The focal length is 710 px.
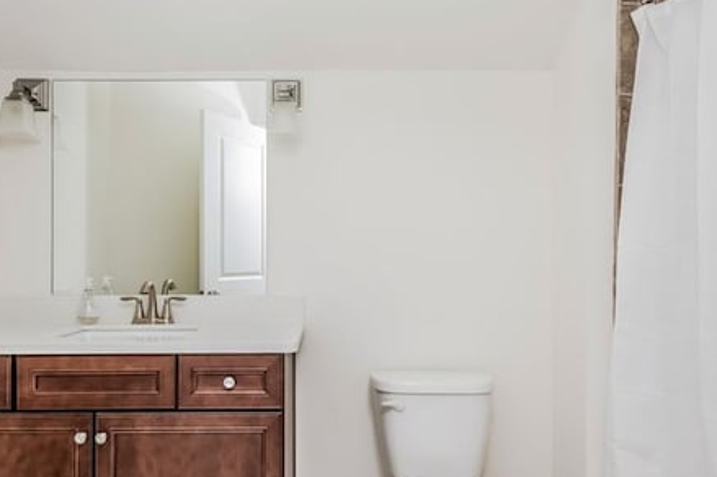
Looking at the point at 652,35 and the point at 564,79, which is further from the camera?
the point at 564,79

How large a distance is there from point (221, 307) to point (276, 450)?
76cm

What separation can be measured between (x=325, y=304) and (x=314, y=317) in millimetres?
62

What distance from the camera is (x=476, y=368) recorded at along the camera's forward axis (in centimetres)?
255

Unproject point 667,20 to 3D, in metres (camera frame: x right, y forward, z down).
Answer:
(0.82, 1.96, -0.58)

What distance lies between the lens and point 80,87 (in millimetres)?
2504

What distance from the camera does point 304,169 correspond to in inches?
100

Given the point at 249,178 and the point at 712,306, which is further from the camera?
the point at 249,178

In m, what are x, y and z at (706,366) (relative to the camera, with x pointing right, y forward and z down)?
(0.82, 1.73, 0.30)

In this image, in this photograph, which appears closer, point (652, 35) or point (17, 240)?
point (652, 35)

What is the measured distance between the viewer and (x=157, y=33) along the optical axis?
2346 mm

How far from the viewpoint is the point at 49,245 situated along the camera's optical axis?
2486 millimetres

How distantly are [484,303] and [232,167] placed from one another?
1017 millimetres

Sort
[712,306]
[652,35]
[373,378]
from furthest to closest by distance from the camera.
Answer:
[373,378] → [652,35] → [712,306]

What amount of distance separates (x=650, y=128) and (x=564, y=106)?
1.60 feet

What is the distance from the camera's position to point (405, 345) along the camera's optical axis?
2537 mm

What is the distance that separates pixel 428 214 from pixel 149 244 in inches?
39.4

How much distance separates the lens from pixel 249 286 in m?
2.51

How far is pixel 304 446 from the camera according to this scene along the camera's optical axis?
2.51m

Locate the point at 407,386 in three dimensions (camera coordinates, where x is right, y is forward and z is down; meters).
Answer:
(0.16, 2.29, 0.47)

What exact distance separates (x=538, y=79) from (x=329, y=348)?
1.21 meters

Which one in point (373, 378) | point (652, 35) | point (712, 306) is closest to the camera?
point (712, 306)

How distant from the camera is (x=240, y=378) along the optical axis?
188cm
